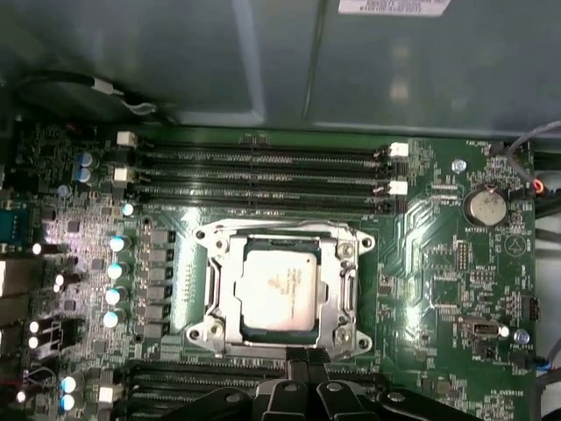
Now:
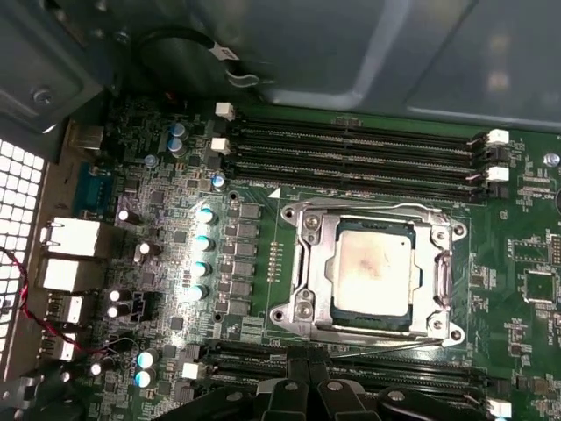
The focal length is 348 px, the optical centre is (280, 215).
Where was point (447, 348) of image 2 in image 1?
[355, 357]
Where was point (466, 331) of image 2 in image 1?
[374, 340]
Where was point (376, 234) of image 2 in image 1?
[283, 253]
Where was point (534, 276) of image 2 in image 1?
[440, 283]
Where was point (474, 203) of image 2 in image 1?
[383, 215]
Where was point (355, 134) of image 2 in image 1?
[262, 153]
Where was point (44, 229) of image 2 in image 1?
out of view
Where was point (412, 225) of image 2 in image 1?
[318, 242]
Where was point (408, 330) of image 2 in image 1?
[315, 342]
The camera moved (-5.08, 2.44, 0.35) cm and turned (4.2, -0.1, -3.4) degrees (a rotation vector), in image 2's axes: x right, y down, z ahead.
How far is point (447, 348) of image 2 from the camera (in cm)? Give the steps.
Match in image 1: (355, 357)
Lens distortion: small
With the camera's turn undone = (355, 357) rotated by (-4.2, 0.1, 3.4) degrees = (349, 392)
Disparity in x = 349 - 447 = -98 px
Pixels from centre = 349 - 280 = 69 px
Depth = (focal length · move right - pixels from centre · move ahead) / disparity = (348 · (-5.08) - 69 · 0.35) / (-98) = (-1767.84 - 24.15) / (-98) = -1791.99 / (-98) = 18.3 cm
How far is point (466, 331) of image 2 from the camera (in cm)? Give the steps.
Match in image 1: (374, 340)
Lens distortion: small
With the camera's turn undone = (374, 340) rotated by (-4.2, 0.1, 3.4) degrees = (369, 375)
Disparity in x = 369 - 466 = -97 px
Pixels from centre = 369 - 280 = 89 px
Depth = (focal length · move right - pixels from centre · move ahead) / disparity = (348 · (-5.08) - 89 · 0.35) / (-97) = (-1767.84 - 31.15) / (-97) = -1798.99 / (-97) = 18.5 cm
